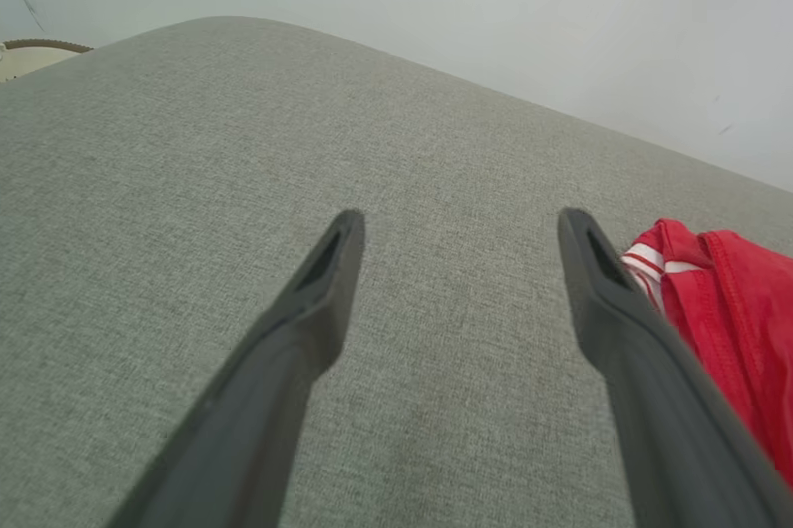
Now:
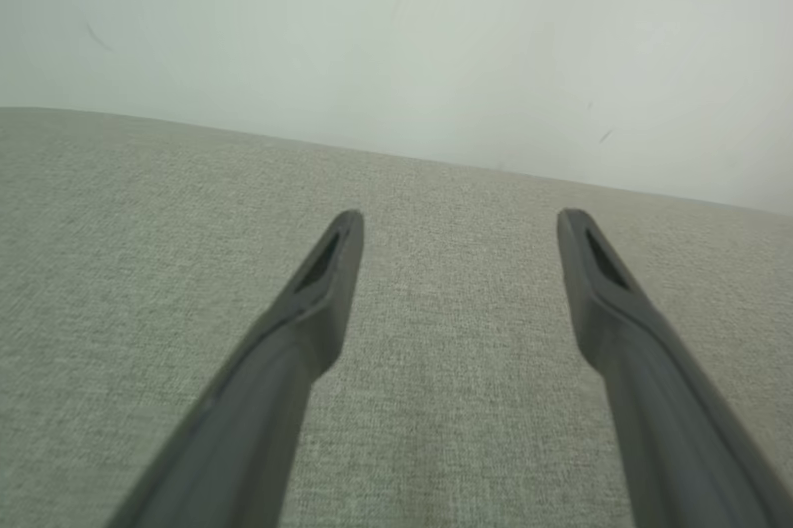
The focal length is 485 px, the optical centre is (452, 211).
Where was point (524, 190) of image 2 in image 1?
[657, 151]
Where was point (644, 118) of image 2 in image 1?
[767, 120]
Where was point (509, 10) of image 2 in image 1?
[664, 3]
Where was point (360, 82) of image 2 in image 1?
[521, 47]
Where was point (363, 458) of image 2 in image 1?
[557, 263]
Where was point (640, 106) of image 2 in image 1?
[766, 108]
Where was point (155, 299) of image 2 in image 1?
[418, 152]
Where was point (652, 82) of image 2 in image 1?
[782, 88]
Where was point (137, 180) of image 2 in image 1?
[383, 83]
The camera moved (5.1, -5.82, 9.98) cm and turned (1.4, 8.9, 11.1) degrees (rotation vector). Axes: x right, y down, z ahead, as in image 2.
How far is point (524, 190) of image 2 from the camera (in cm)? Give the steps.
Match in image 1: (657, 151)
Lens distortion: small
Corrected for the turn = (657, 151) rotated by (-1.4, -8.9, -11.1) degrees = (560, 136)
Disparity in y = 136 - 190 = -54 px
Pixels from centre = 136 - 211 = -75 px
Depth = (focal length * move down - pixels from centre * move ahead) / disparity = (485 * (-5.82) - (-75) * 9.98) / (-54) = (-2822.7 - (-748.5)) / (-54) = -2074.2 / (-54) = 38.4 cm
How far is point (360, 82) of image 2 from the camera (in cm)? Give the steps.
Match in image 1: (521, 47)
Lens distortion: small
Corrected for the turn = (521, 47) rotated by (-1.4, -8.9, -11.1) degrees = (414, 58)
Disparity in x = 414 - 360 = 54 px
Pixels from centre = 414 - 452 = -38 px
Depth = (focal length * move right - pixels from centre * move ahead) / disparity = (485 * 5.1 - (-38) * 9.98) / 54 = (2473.5 - (-379.24)) / 54 = 2852.74 / 54 = 52.8 cm
